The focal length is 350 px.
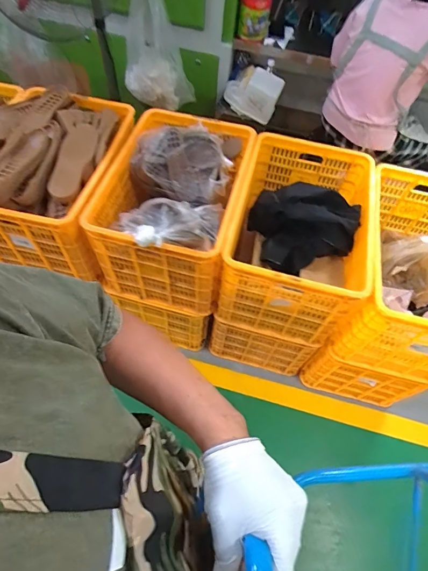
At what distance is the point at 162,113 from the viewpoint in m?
1.360

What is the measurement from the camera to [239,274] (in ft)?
3.343

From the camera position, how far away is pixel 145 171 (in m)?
1.251

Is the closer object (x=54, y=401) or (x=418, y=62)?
(x=54, y=401)

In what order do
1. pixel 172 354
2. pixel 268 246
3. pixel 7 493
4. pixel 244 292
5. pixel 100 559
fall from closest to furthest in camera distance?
pixel 7 493 → pixel 100 559 → pixel 172 354 → pixel 244 292 → pixel 268 246

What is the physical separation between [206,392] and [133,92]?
2.069 metres

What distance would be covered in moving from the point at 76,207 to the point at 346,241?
848 millimetres

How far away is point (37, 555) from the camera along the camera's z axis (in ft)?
0.594

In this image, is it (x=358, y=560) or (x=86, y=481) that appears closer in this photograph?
(x=86, y=481)

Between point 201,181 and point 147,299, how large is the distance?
1.590 ft

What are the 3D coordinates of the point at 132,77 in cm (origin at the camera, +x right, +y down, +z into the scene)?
(-42.7, -109.2, 182.6)

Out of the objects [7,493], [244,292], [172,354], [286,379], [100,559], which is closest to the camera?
[7,493]

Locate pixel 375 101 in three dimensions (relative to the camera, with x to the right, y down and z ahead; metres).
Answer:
(0.665, -0.758, 1.433)

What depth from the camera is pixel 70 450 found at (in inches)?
8.91

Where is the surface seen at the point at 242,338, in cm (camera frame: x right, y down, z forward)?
(11.4, 21.0, 138.3)

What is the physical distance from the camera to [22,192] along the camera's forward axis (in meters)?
1.127

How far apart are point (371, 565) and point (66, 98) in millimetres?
2053

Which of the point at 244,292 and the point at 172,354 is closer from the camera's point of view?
the point at 172,354

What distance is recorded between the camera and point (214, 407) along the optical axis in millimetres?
370

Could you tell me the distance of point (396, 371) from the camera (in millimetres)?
1204

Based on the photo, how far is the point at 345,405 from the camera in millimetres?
1501

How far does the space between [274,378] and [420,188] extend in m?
0.961

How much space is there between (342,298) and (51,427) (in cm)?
89.0
